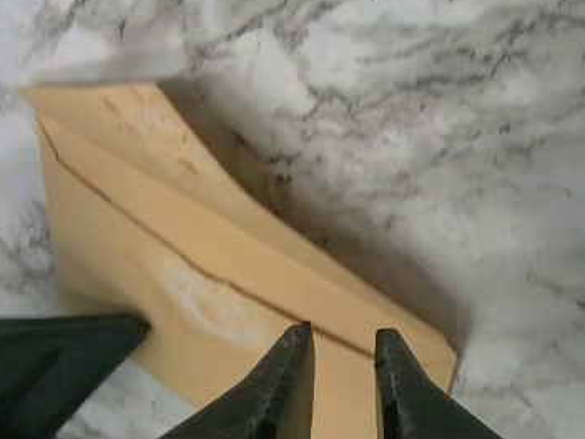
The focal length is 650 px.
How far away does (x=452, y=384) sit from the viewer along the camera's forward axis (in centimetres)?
19.8

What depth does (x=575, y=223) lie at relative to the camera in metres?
0.154

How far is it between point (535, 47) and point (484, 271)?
0.062 m

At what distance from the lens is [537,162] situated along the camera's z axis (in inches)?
6.13

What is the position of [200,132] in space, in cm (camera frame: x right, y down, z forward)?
(-3.2, -3.0, 23.8)

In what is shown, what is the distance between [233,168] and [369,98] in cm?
6.6

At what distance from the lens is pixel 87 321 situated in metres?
0.297

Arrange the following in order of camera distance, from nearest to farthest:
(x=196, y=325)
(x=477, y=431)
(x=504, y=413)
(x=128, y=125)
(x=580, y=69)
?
1. (x=477, y=431)
2. (x=580, y=69)
3. (x=504, y=413)
4. (x=128, y=125)
5. (x=196, y=325)

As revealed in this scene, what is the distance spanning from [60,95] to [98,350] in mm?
110

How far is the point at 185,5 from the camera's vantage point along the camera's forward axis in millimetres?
220

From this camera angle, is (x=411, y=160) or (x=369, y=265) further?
(x=369, y=265)

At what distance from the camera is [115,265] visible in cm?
30.6

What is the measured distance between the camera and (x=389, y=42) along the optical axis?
173 millimetres

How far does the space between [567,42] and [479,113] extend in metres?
0.028

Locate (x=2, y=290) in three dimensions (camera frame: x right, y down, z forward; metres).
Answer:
(-0.175, 0.044, 0.416)

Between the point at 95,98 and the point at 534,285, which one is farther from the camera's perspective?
the point at 95,98

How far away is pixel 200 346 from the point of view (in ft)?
0.922

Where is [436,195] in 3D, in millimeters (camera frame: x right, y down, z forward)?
(40, -7, 179)

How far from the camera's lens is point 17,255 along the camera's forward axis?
381 mm

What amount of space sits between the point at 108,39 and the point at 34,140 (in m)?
0.089

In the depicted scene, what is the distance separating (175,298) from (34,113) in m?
0.108

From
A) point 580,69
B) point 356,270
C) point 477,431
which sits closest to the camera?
point 477,431

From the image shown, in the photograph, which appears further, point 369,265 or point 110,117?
point 110,117
